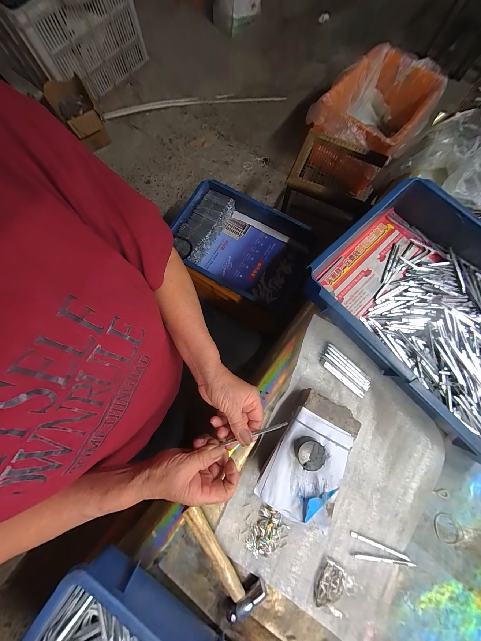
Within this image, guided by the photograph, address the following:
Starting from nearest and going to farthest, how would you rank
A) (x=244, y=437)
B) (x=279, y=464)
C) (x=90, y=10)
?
1. (x=244, y=437)
2. (x=279, y=464)
3. (x=90, y=10)

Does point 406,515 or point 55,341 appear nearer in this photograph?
point 55,341

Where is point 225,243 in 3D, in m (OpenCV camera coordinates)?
(-0.048, -0.251, 0.718)

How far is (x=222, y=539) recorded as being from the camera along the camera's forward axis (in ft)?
1.09

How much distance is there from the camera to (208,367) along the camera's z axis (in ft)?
0.98

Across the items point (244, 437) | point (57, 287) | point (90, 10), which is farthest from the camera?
point (90, 10)

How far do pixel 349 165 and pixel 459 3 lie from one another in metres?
0.75

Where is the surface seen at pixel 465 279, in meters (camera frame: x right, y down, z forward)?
(0.394, -0.071, 0.386)

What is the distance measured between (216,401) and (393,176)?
2.016 ft

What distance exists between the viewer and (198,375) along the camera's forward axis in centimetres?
30.7

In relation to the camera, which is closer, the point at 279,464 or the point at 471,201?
the point at 279,464

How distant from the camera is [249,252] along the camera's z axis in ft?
2.35

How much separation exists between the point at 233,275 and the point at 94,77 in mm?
1106

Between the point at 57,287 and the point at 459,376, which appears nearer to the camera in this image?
the point at 57,287

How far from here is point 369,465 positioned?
0.35 meters

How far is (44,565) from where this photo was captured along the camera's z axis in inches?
28.92

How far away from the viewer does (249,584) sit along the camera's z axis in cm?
31.9

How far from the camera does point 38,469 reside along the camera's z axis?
184 mm

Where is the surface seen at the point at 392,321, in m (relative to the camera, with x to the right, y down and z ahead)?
(0.263, 0.002, 0.381)

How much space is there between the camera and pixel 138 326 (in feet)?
0.80

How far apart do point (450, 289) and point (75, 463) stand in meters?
0.58

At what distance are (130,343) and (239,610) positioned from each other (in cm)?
40.0

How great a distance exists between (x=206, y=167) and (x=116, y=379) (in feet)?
3.69
